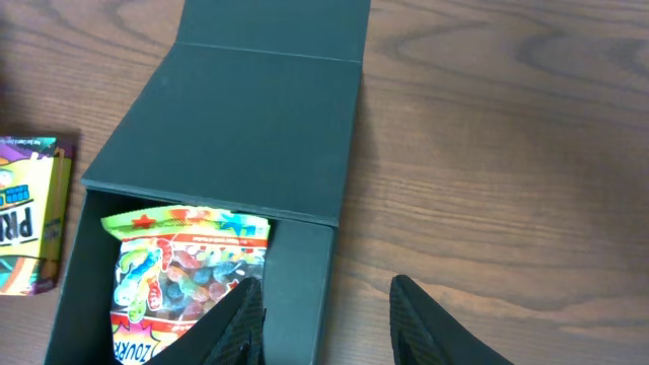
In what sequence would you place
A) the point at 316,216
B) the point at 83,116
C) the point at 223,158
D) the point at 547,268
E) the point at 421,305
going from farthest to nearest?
the point at 83,116 → the point at 547,268 → the point at 223,158 → the point at 316,216 → the point at 421,305

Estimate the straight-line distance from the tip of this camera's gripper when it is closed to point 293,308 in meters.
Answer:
0.226

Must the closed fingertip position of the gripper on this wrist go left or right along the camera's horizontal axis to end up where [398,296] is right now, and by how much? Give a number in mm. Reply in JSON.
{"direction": "right", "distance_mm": 20}

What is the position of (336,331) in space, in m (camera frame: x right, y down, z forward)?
(0.014, 0.138, 0.301)

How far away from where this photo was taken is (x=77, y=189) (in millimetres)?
335

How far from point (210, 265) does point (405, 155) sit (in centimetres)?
20.7

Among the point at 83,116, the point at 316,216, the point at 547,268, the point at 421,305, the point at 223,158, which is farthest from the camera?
the point at 83,116

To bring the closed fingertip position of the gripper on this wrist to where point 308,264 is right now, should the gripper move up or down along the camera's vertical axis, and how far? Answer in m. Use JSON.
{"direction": "down", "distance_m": 0.043}

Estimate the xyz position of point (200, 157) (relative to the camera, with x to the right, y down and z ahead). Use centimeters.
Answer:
(-9.6, -1.8, 26.2)

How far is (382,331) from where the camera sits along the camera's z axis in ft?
0.978

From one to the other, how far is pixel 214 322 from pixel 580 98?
15.19 inches

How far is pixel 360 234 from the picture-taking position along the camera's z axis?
1.021 ft

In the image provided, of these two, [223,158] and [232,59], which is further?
[232,59]

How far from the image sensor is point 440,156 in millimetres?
317

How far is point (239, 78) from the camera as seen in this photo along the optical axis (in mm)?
315

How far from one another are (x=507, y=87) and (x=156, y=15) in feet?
1.233

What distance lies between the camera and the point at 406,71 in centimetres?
33.1

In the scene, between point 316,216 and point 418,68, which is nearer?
point 316,216

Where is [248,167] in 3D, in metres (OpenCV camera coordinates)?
(-0.056, -0.010, 0.257)

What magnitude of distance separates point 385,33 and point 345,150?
0.505ft

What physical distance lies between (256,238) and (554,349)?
28.1 cm

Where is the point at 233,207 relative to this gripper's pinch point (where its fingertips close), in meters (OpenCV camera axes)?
(-0.064, -0.015, 0.146)

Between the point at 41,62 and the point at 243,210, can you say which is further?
the point at 41,62

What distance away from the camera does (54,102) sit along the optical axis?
13.75 inches

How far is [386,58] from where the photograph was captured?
33.4 cm

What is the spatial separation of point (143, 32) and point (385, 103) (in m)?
0.272

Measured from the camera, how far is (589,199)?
0.993 feet
